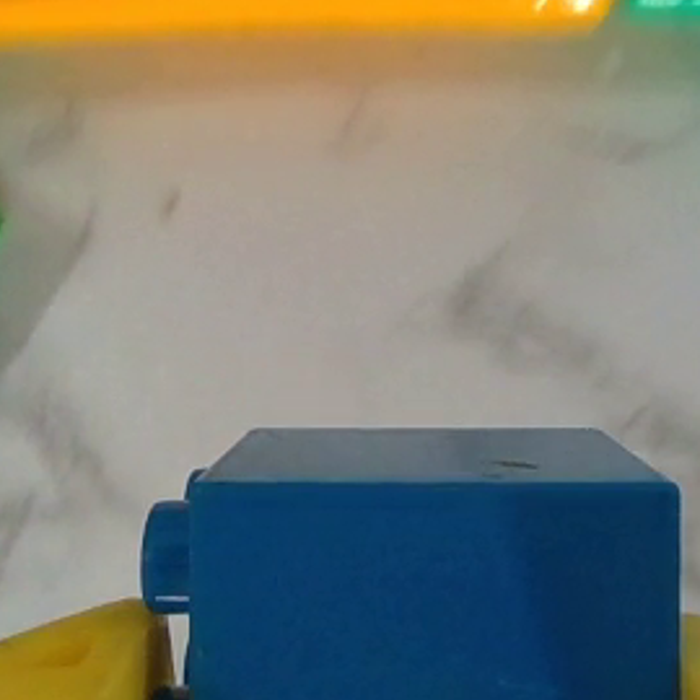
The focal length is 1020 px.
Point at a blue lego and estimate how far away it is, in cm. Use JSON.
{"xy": [434, 677], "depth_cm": 7.9}
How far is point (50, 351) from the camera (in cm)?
18.6
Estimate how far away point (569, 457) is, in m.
0.10
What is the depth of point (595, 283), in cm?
18.3
